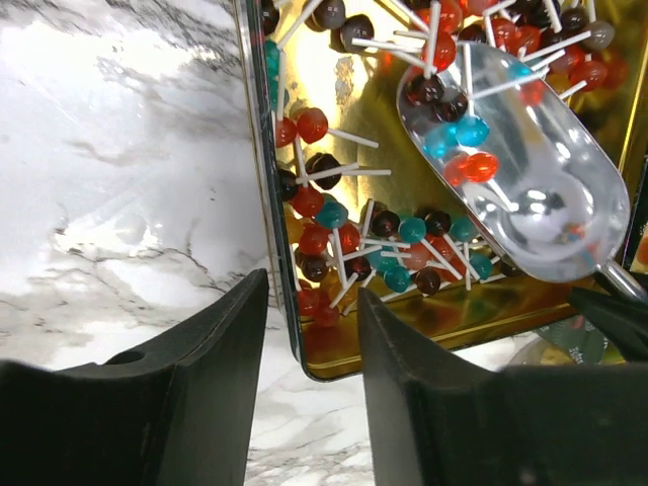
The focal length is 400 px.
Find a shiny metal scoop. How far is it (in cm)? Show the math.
Location: (552, 210)
Edges: (479, 221), (591, 137)
Apparent size = √((591 − 479)² + (221 − 137)²) = 140 px
True size ≈ 5.4 cm
Depth = focal length × true size ÷ apparent size = 400 × 5.4 ÷ 140 = 15.4 cm
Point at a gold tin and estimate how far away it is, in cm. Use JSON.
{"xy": [351, 86], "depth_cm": 17.8}
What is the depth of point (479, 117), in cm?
16.2
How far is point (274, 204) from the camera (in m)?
0.141
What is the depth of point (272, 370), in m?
0.227
